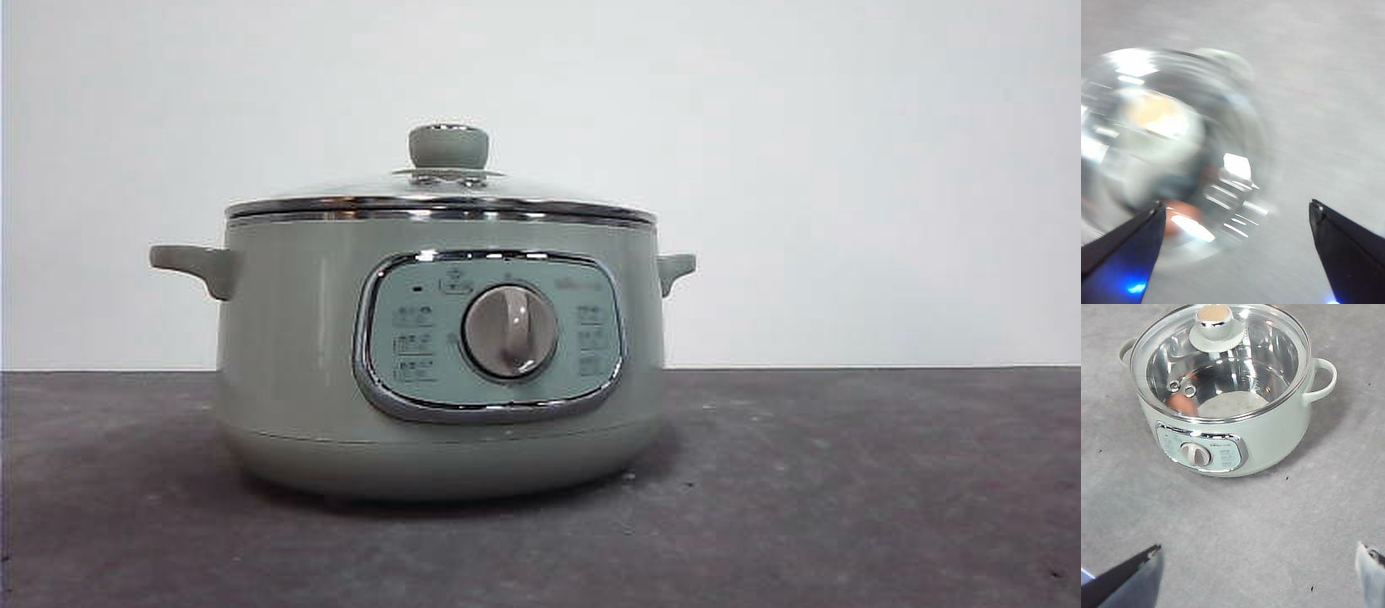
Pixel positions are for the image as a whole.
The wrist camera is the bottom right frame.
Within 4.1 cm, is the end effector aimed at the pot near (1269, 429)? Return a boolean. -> true
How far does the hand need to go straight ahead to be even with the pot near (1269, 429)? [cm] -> ~33.9 cm
